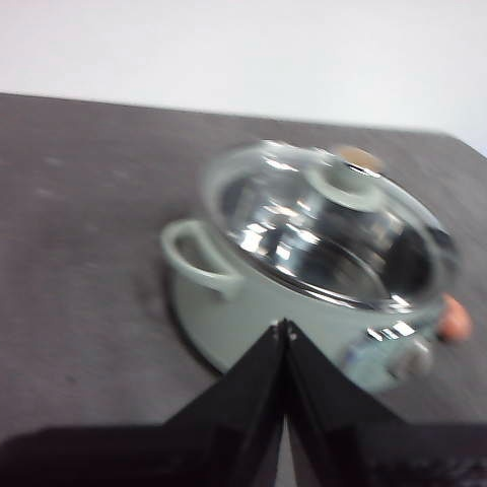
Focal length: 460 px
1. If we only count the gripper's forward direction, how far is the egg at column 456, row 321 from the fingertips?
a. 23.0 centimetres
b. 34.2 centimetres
b
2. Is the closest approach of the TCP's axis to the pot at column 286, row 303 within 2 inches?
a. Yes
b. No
b
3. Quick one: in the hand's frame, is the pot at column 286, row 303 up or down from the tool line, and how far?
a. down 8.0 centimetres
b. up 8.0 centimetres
a
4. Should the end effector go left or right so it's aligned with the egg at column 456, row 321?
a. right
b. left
a
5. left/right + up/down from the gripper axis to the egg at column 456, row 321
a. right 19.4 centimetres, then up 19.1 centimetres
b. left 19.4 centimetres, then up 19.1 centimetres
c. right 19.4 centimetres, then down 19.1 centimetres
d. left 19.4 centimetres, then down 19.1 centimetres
c
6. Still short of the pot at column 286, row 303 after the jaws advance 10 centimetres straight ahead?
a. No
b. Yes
b
